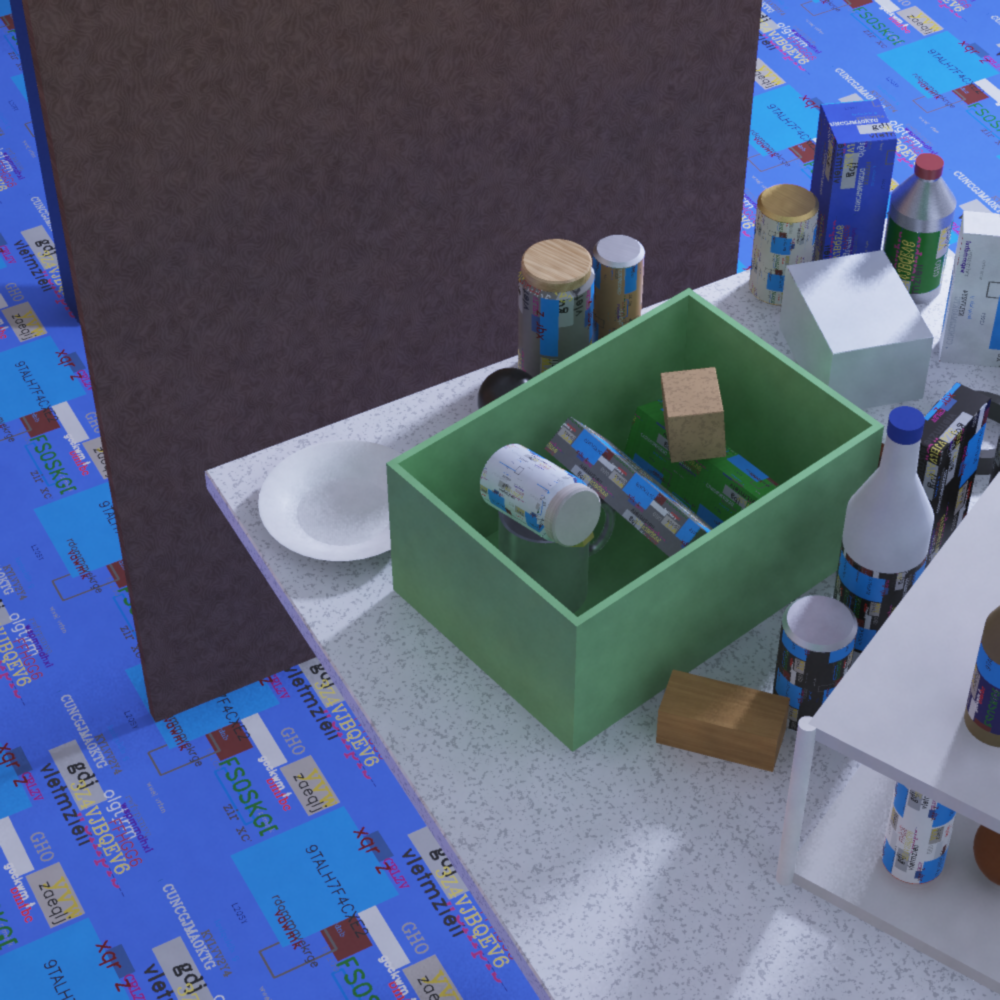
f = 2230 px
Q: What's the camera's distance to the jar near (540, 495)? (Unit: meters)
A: It's about 1.98m away.
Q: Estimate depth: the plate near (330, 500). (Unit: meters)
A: The depth is 2.23m.
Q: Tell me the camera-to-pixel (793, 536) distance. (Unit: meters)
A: 2.06m, roughly.
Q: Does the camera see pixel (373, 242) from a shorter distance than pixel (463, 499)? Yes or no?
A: no
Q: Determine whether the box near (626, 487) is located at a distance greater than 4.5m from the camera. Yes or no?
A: no
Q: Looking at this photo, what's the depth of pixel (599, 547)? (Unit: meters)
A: Its depth is about 2.14m.
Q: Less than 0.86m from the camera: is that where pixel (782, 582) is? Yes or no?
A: no
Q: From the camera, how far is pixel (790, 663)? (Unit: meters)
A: 1.96m from the camera.
